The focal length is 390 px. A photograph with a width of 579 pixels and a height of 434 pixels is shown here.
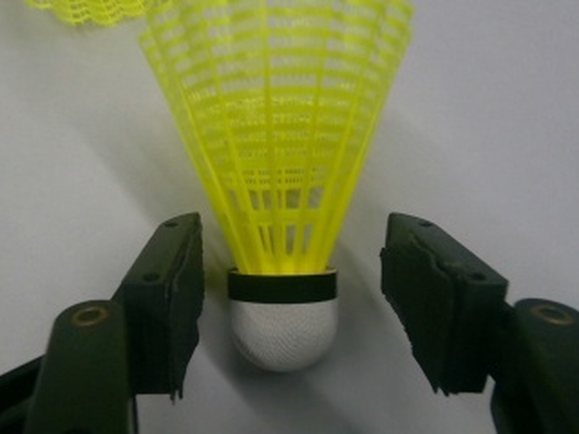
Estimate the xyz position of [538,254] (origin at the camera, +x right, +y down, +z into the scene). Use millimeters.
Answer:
(76, 11, 126)

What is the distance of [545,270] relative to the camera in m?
0.12

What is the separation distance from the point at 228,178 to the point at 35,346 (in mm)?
66

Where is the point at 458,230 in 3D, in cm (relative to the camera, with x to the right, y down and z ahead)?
(5.1, 0.4, 12.4)

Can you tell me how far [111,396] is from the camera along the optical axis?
0.05m

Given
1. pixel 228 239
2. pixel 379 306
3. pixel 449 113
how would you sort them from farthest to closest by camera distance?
pixel 449 113, pixel 379 306, pixel 228 239

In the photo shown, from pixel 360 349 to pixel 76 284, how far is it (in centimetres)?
7.7

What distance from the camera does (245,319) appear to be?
0.08 metres

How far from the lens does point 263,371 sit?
10.0 centimetres

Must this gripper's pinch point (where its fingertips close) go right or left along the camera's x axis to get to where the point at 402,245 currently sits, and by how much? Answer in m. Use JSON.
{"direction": "right", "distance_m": 0.024}

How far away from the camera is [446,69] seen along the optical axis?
5.70 inches

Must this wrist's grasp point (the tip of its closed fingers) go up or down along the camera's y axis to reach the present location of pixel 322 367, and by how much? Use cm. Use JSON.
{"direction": "down", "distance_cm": 3.1}

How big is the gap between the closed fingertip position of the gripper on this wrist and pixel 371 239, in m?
0.02

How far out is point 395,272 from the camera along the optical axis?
0.09 metres

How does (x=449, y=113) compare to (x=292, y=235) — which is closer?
(x=292, y=235)

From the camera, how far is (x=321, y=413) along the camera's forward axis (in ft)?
0.33

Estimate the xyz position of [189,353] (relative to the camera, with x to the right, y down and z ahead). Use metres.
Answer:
(-0.020, 0.027, 0.076)

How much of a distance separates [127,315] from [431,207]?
0.10 metres

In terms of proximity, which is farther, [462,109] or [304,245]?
[462,109]

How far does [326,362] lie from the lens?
0.339ft

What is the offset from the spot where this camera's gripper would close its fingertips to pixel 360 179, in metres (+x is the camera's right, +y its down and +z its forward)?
(0.022, -0.020, 0.010)

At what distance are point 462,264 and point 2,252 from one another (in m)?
0.11

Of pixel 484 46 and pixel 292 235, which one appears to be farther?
pixel 484 46

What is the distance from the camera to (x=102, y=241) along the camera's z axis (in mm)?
104

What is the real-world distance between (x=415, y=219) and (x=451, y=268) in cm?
2.3

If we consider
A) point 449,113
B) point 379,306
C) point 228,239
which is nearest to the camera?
point 228,239

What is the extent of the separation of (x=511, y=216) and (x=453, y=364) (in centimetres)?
7.8
